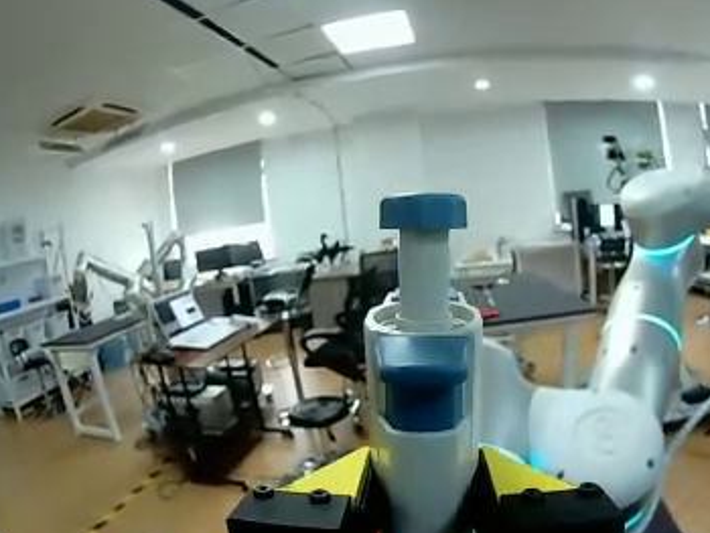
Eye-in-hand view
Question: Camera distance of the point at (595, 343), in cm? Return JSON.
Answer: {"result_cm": 320}

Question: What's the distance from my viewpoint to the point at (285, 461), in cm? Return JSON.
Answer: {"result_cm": 223}

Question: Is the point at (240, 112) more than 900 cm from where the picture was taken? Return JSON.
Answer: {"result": false}

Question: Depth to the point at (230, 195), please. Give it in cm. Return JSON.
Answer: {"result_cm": 584}

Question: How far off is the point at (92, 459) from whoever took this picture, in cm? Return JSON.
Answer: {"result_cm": 234}

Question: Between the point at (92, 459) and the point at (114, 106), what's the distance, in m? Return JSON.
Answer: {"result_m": 2.90}

